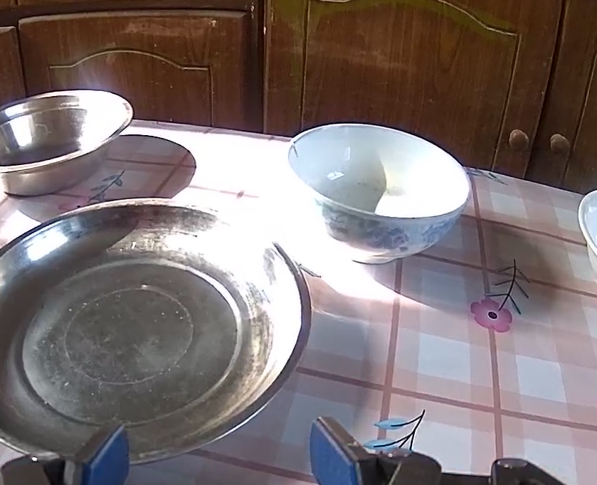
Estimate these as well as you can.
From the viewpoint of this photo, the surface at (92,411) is 26 centimetres away.
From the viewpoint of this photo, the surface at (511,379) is 30 centimetres away.
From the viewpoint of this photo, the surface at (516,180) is 51 centimetres away.
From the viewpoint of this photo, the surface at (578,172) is 67 centimetres away.
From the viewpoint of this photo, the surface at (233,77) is 71 centimetres away.
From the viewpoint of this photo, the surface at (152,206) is 37 centimetres away.
